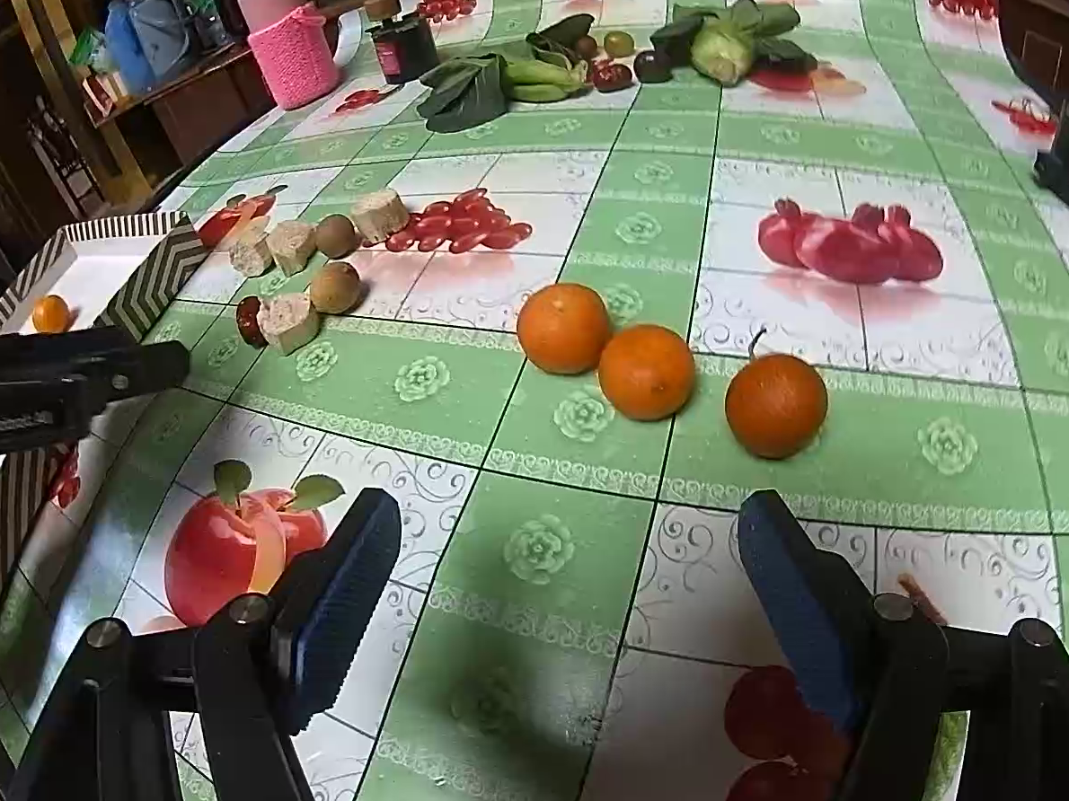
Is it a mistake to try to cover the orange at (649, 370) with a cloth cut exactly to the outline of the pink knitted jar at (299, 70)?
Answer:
no
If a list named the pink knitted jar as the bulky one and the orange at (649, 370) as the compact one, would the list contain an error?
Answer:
no
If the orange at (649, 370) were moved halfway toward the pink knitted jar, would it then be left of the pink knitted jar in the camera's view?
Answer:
no
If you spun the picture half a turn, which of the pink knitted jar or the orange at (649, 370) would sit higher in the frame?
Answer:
the orange
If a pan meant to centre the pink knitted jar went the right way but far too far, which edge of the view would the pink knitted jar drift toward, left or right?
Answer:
right
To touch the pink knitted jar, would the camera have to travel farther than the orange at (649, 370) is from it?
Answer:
yes
